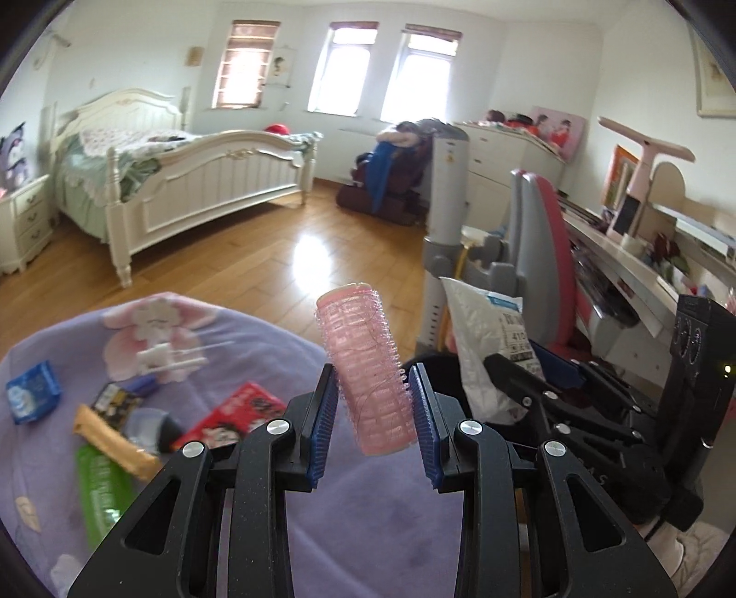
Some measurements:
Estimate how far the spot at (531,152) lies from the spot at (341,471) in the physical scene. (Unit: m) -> Approximately 2.071 m
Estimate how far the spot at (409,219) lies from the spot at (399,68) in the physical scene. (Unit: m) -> Approximately 1.908 m
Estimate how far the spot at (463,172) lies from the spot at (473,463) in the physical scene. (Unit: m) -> Approximately 0.576 m
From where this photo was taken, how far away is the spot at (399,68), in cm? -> Approximately 238.4 cm
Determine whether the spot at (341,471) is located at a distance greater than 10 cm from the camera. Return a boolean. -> True
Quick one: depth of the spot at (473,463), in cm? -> Approximately 6.7 cm
